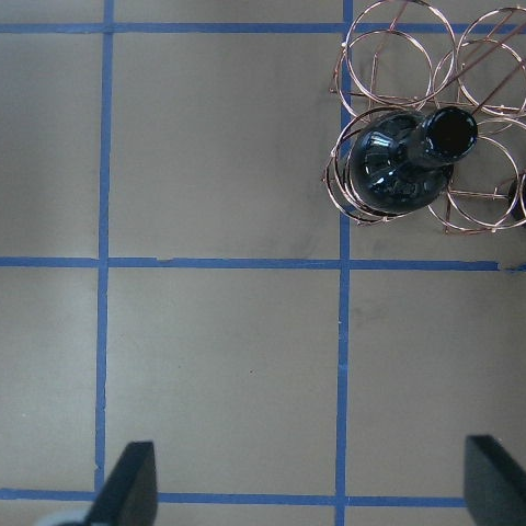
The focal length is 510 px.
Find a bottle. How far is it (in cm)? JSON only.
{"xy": [403, 156], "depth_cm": 31.6}
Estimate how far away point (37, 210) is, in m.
0.516
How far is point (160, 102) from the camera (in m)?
0.514
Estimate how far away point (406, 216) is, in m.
0.511
